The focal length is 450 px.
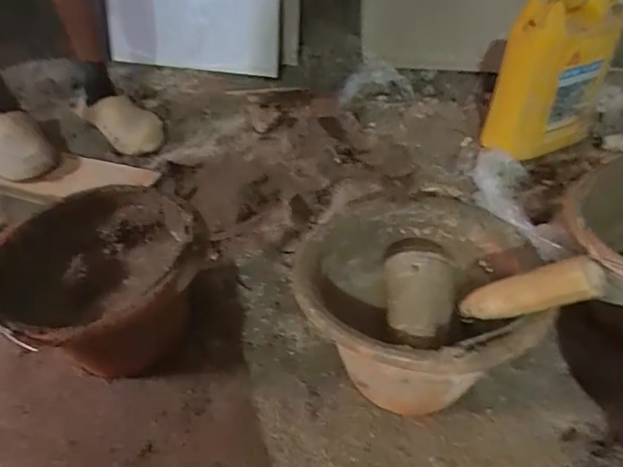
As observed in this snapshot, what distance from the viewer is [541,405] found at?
50.9 cm

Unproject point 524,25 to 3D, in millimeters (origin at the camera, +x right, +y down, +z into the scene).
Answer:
(341, -333, 721)

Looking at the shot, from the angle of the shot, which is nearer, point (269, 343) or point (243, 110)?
point (269, 343)

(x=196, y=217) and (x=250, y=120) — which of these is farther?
(x=250, y=120)

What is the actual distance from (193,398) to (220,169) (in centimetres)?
50.6

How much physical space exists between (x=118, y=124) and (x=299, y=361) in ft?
2.54

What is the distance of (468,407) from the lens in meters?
0.51

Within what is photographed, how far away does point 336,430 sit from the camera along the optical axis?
51.2 cm

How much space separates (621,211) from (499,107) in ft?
1.15

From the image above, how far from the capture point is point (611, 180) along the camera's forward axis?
566 millimetres

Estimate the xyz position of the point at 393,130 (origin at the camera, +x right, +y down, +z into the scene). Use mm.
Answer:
(185, -233, 1013)

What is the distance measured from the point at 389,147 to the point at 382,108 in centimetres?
12.1

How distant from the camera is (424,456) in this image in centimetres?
48.0

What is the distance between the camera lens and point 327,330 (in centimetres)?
41.1

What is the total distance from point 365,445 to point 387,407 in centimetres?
4.8

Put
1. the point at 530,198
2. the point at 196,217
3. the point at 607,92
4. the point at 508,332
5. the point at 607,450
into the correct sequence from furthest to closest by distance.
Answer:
1. the point at 607,92
2. the point at 530,198
3. the point at 196,217
4. the point at 607,450
5. the point at 508,332

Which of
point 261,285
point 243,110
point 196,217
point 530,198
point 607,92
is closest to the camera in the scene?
point 196,217

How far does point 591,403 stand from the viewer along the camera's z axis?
513mm

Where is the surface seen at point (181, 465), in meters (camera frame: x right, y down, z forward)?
(-0.145, 0.259, 0.502)

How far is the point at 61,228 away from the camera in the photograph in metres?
0.60

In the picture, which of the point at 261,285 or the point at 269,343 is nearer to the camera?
the point at 269,343

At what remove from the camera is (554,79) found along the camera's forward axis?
2.516ft

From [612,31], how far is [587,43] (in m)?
0.05
